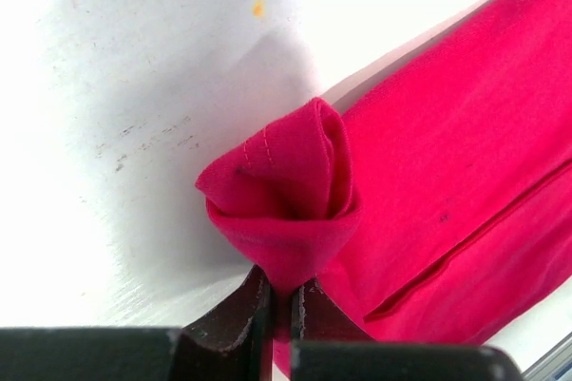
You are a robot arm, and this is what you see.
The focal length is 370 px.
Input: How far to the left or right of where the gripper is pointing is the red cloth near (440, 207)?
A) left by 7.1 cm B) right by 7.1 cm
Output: B) right by 7.1 cm
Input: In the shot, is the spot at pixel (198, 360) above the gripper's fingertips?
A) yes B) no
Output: B) no
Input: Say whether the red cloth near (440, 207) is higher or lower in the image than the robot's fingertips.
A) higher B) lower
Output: A) higher
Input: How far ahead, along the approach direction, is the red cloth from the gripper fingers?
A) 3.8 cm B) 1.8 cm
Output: A) 3.8 cm
